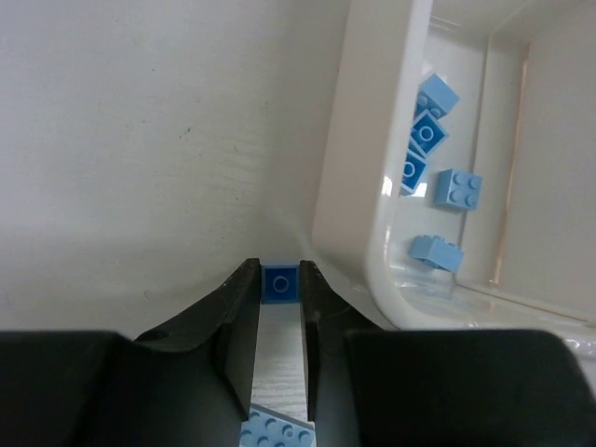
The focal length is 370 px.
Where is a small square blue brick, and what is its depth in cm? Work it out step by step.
Location: (458, 186)
Edges: (436, 185), (478, 193)
Span in pixels = sqrt((478 - 436)^2 + (193 - 185)^2) = 43 px
Actual span: about 1.9 cm
Distance = focal length * actual span / span in pixels = 370 * 1.9 / 43 = 16.3 cm
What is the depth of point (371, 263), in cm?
7.0
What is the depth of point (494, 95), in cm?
17.8
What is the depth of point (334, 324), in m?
0.081
